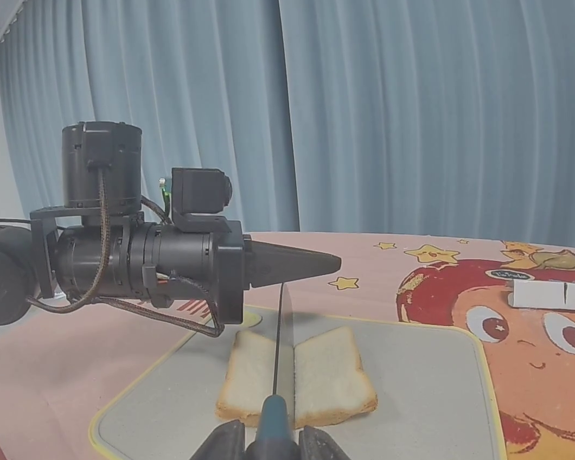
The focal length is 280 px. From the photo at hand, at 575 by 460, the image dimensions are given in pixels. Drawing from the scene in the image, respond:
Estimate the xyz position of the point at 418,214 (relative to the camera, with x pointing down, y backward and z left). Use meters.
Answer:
(-0.065, -0.954, -0.458)

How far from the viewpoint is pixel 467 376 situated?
16.0 centimetres

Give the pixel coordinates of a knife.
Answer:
(284, 336)

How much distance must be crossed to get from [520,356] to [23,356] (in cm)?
49.8

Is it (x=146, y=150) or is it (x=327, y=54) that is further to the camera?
(x=146, y=150)

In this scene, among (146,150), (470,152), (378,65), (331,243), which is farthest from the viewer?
(146,150)

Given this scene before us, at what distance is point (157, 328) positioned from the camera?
0.879 ft

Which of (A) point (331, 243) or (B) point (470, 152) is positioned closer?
(A) point (331, 243)

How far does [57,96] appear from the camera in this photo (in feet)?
5.230

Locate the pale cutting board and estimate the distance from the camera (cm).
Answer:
[426, 422], 13.0 cm

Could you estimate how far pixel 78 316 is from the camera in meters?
0.314

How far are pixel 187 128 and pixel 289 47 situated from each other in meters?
0.596

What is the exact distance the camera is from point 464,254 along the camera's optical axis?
38.9cm

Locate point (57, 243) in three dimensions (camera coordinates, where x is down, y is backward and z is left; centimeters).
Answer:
(0.3, -16.2, 15.9)

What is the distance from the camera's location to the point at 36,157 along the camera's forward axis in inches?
75.28

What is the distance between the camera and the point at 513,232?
0.831m

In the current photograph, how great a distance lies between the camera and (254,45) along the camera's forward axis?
99.5 centimetres

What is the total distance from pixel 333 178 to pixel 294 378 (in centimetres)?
94.3

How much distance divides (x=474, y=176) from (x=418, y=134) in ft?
0.750
